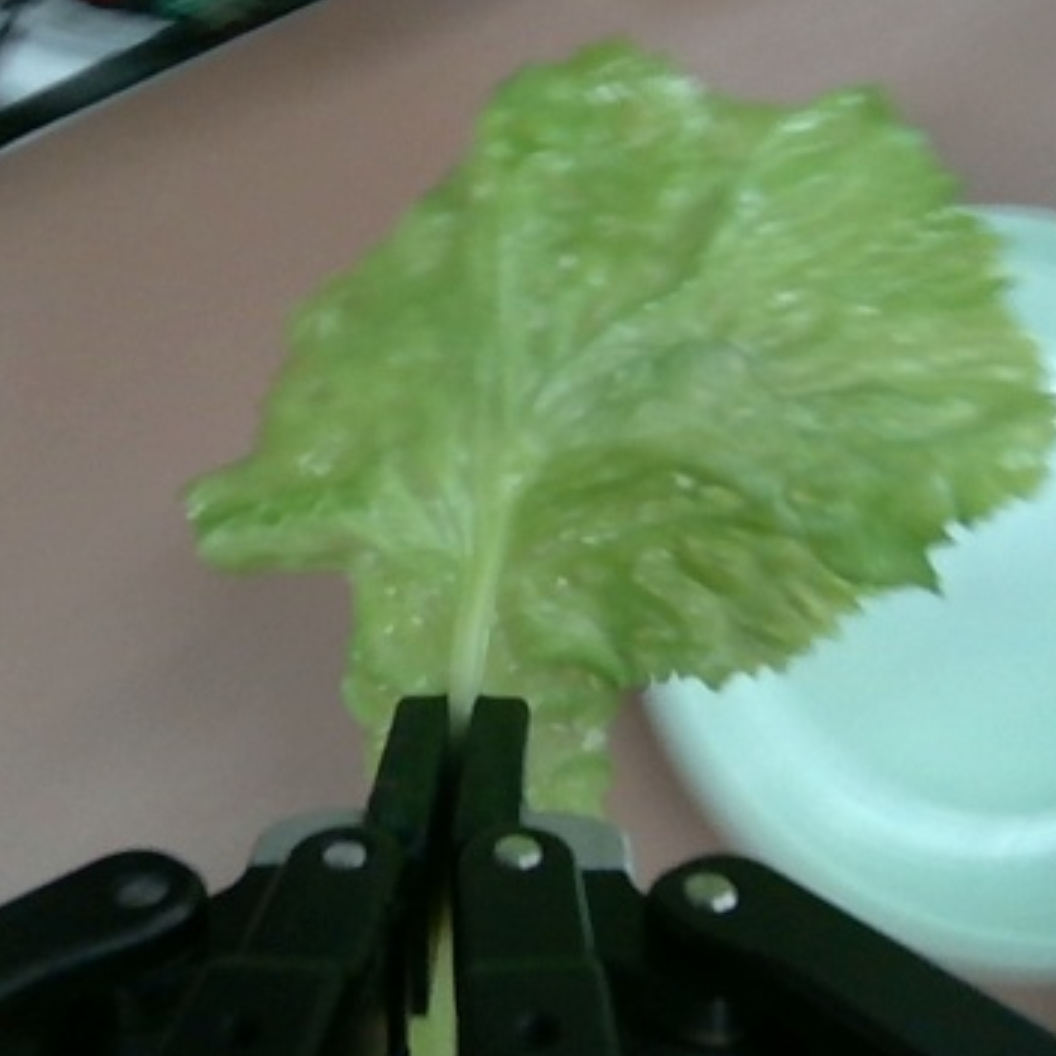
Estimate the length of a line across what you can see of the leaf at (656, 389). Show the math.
Actual size ~ 12.3 cm
Edge pixels: (345, 676), (924, 144)
Size in the image = sqrt((924 - 345)**2 + (676 - 144)**2) = 786 px
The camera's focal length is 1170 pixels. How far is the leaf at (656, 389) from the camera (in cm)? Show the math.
Distance from the camera = focal length * actual size / size in the image = 1170 * 12.3 / 786 = 18.3 cm
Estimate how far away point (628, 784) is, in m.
0.321
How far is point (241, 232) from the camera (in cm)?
36.5
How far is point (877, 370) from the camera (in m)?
0.171
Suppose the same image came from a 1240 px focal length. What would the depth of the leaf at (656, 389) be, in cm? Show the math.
Distance from the camera = focal length * actual size / size in the image = 1240 * 12.3 / 786 = 19.4 cm
